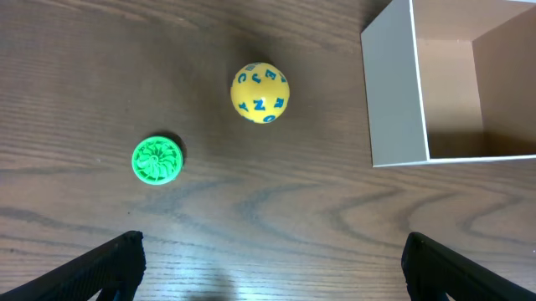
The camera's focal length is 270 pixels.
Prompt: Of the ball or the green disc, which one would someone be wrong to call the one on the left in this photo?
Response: the ball

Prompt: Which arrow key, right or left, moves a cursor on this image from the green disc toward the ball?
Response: right

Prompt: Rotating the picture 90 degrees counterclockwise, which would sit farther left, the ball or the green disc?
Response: the ball

